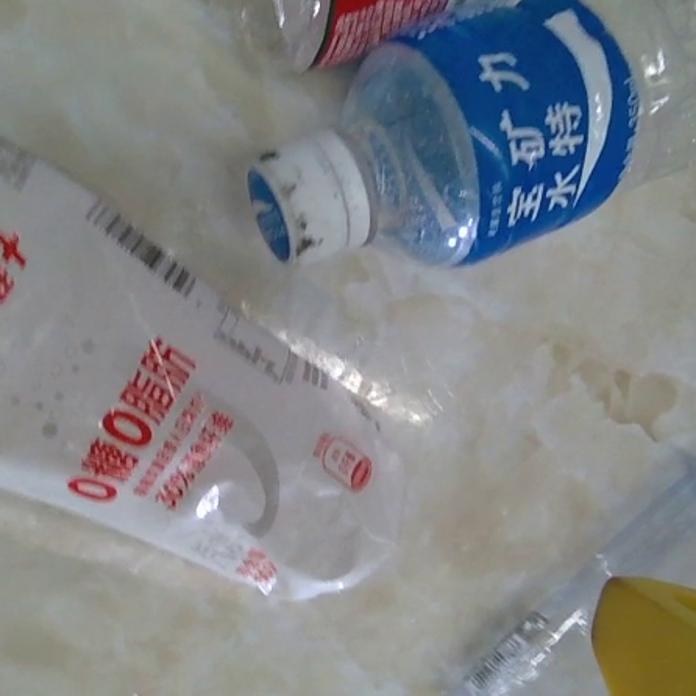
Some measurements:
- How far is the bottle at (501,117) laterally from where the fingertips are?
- Around 4.8 centimeters right.
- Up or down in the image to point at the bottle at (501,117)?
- Up, toward the bottle at (501,117).
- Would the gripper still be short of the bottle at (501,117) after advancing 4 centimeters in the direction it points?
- yes
